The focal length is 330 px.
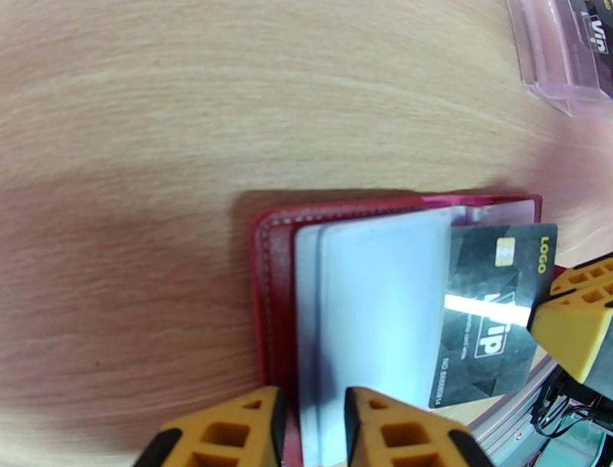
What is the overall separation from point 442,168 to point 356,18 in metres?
0.061

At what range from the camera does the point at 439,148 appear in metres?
0.106

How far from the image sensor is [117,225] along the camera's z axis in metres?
0.067

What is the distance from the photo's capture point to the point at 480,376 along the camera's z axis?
0.119m

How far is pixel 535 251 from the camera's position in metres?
0.105

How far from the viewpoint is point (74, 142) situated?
5.9 cm

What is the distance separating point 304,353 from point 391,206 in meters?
0.052

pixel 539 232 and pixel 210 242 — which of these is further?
pixel 539 232

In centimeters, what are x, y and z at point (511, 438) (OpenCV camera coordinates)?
(22.5, 22.3, 24.0)

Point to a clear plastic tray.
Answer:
(552,72)

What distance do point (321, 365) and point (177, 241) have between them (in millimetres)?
55

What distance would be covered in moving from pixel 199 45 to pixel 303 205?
5.1 centimetres

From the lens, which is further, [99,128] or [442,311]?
[442,311]

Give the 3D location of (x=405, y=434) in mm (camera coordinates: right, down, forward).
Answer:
(26, 53, 70)

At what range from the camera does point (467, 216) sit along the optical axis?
0.113m

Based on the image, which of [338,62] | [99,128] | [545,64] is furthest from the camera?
[545,64]

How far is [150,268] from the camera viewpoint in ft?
0.239

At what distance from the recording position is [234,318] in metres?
0.085
